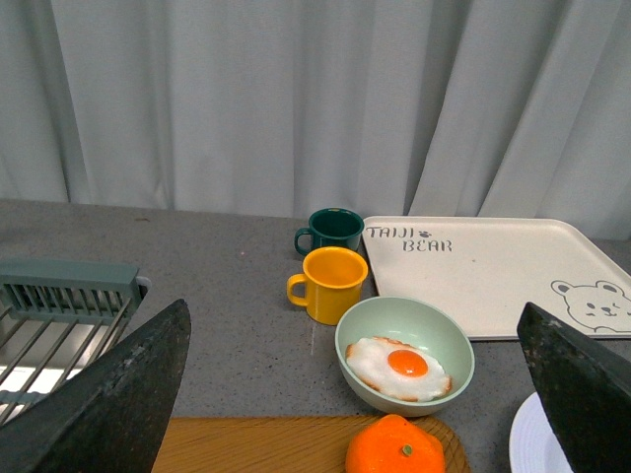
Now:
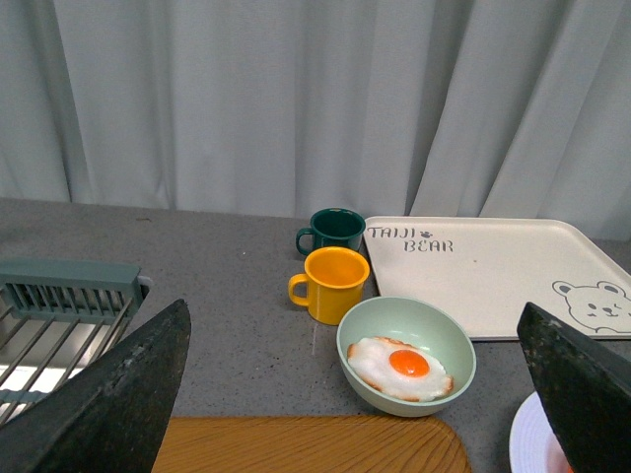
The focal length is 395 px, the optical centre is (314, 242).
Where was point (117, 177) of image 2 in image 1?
[116, 178]
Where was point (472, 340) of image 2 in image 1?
[471, 340]
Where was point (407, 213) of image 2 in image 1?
[406, 212]
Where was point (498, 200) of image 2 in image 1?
[497, 200]
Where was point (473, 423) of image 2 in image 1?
[472, 422]
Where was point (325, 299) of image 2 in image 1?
[324, 299]
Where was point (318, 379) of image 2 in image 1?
[317, 379]
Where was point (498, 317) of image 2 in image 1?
[497, 317]
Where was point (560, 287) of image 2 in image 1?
[559, 286]
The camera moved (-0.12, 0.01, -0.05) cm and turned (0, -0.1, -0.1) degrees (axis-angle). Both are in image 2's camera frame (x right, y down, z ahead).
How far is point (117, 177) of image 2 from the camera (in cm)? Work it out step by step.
Same point in image 1: (116, 178)
Lens distortion: small
Corrected for the turn = (116, 178) rotated by (0, 0.1, 0.1) degrees = (117, 178)
Parallax in y = 178 − 177 = 1 px, too small to triangulate
Depth ≈ 66.3 cm
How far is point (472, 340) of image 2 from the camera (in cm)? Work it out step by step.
Same point in image 1: (471, 340)
Lens distortion: small
Corrected for the turn = (471, 340) rotated by (0, 0.1, 0.1) degrees = (472, 340)
Parallax in x = 472 − 472 = 0 px, too small to triangulate
Depth ≈ 46.5 cm
